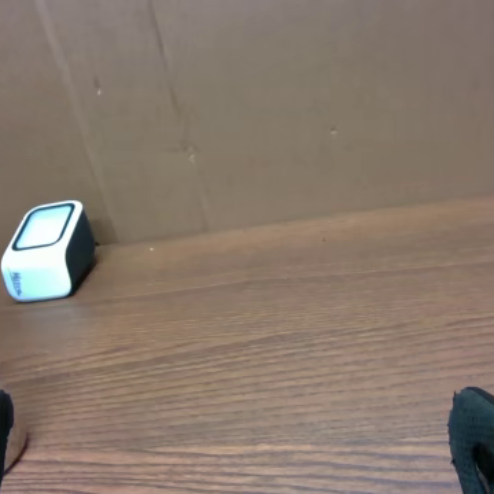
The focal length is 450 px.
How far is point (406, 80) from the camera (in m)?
0.533
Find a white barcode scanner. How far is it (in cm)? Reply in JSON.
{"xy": [48, 260], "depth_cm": 54.3}
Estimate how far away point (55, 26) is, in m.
0.563
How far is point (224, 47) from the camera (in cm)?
54.6
